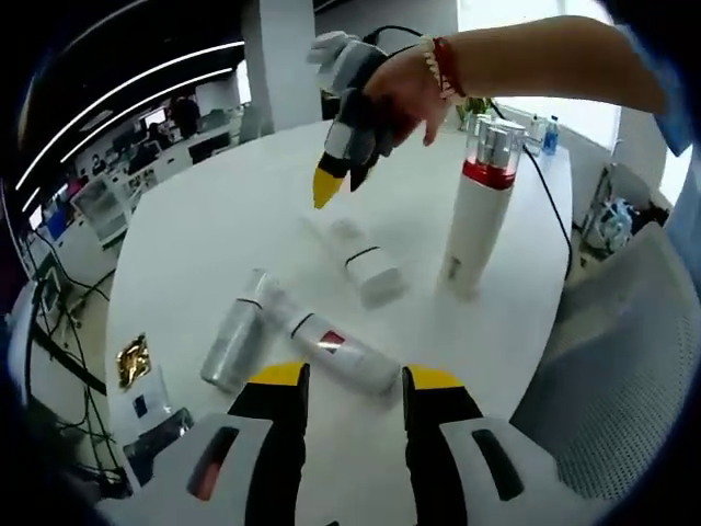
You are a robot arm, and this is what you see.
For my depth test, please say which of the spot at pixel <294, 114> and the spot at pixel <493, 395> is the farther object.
The spot at pixel <294, 114>
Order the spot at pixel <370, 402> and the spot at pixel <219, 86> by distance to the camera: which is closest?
The spot at pixel <370, 402>
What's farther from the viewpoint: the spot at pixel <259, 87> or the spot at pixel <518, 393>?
The spot at pixel <259, 87>
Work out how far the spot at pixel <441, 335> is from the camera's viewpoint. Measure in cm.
18.7 centimetres
